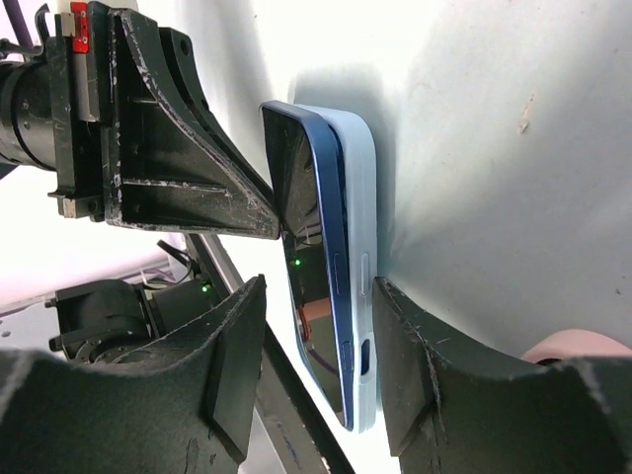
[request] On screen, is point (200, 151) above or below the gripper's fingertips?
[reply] above
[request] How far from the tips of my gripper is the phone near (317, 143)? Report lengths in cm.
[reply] 5.3 cm
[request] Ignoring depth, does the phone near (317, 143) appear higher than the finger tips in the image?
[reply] yes
